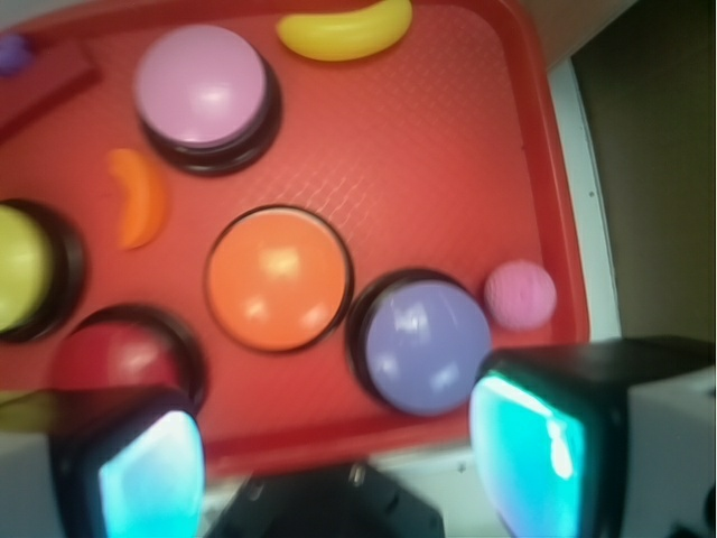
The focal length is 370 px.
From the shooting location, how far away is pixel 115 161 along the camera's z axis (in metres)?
0.21

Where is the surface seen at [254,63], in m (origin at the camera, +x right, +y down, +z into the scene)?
(-0.048, -0.117, 0.200)

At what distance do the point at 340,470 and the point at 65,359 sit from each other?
16.5cm

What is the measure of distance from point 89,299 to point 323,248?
5.80 inches

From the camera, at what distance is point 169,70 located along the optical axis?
0.20 m

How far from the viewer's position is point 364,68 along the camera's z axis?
0.23 metres

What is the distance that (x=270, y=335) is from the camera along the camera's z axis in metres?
0.19

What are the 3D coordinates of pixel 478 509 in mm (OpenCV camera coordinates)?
(92, 157, 237)

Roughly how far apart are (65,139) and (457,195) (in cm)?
25.0

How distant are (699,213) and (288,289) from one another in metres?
0.24

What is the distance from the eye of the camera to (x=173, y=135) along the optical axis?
7.73 inches

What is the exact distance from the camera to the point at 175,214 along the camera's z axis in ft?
0.73

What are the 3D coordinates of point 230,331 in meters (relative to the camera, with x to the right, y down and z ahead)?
(-0.058, 0.030, 0.194)

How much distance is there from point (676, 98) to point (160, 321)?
0.33 m

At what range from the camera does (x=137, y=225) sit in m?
0.21

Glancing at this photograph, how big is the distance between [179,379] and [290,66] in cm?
19.9

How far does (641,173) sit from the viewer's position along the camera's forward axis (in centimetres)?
22.6

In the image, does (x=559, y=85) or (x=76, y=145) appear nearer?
(x=76, y=145)

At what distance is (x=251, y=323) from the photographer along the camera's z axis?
19.1 centimetres
